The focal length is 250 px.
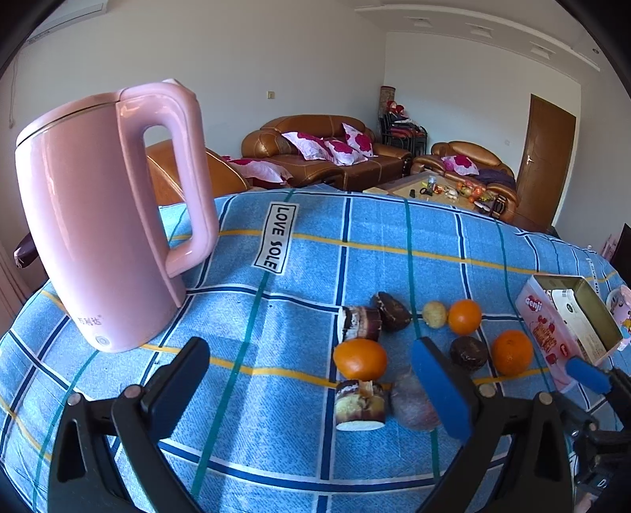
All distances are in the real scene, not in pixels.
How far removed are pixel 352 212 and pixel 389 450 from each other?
0.832 ft

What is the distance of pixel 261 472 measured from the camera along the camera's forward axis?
0.333 feet

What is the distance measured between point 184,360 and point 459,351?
7.84 inches

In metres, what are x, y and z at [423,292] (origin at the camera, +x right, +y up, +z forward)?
(0.118, -0.038, 0.246)

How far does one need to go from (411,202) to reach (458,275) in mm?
115

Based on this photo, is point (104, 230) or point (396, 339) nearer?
point (104, 230)

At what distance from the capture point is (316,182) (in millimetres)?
1822

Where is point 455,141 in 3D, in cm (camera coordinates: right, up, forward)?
(217.6, 181.2, 303.3)

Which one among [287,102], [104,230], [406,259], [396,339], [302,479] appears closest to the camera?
[302,479]

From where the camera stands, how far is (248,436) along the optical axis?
0.121 m

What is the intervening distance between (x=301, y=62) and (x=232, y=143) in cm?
133.6

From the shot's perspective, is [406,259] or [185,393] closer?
[185,393]

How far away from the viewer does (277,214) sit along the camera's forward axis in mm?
288

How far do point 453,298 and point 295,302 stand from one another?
0.176m

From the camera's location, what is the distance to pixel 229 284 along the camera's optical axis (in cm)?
23.1

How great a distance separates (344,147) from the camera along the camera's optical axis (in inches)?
92.74

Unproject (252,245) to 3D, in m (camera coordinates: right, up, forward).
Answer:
(-0.073, 0.013, 0.274)

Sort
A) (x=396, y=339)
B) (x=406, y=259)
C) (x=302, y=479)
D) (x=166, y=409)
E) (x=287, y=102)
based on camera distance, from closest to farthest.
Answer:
1. (x=166, y=409)
2. (x=302, y=479)
3. (x=396, y=339)
4. (x=406, y=259)
5. (x=287, y=102)

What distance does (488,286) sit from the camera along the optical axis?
0.839 feet

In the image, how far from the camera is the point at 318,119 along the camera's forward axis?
8.186 feet

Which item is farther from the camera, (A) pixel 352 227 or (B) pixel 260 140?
(B) pixel 260 140

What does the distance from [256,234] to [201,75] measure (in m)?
2.180

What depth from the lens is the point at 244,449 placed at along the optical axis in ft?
0.370
